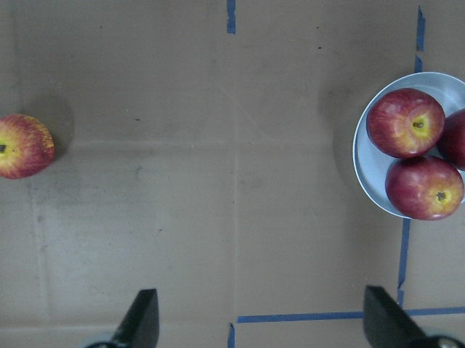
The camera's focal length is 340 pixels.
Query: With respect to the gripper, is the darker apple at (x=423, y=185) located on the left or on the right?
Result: right
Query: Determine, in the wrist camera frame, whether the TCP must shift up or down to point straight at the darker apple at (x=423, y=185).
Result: up
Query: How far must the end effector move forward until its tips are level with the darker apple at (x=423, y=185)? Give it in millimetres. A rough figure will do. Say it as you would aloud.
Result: two hundred twenty-four millimetres
